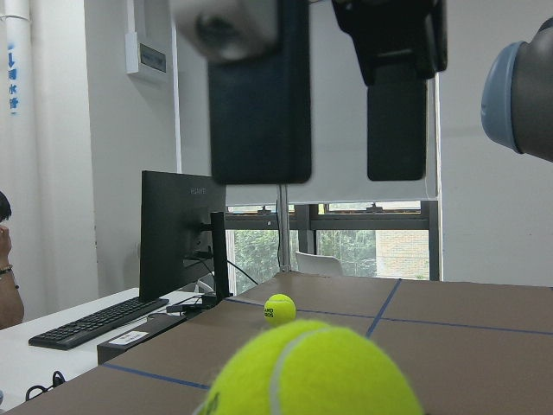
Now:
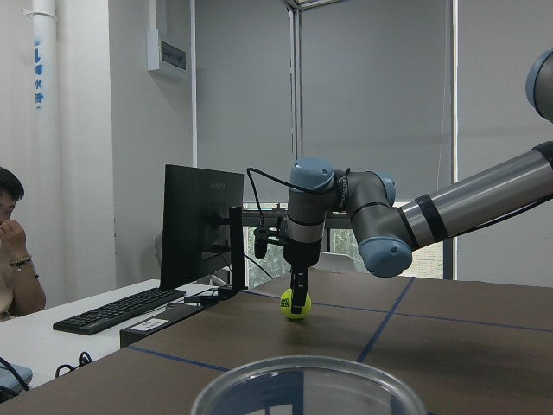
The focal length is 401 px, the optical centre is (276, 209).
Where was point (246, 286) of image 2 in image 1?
[231, 293]
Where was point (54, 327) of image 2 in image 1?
[30, 342]
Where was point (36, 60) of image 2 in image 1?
[10, 64]
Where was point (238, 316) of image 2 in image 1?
[221, 326]
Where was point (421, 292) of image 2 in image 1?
[408, 295]
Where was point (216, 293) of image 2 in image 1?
[200, 301]
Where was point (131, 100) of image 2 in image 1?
[110, 104]
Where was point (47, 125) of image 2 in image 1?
[22, 131]
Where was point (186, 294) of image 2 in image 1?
[169, 303]
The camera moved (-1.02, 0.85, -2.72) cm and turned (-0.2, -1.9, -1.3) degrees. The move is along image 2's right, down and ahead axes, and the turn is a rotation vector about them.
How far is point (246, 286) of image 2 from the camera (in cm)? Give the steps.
Same point in image 1: (231, 293)
Lens distortion: small
Without the rotation = (231, 293) rotated by (0.2, 1.9, 1.3) degrees = (243, 290)
Disparity in y = 290 - 286 = 4 px, too small to triangulate
Depth ~ 123.7 cm
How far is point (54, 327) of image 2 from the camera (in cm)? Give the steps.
Same point in image 1: (30, 342)
Lens distortion: small
Without the rotation = (30, 342) rotated by (0.2, 1.9, 1.3) degrees = (45, 333)
Disparity in x = 45 - 54 = -9 px, too small to triangulate
Depth ~ 110.2 cm
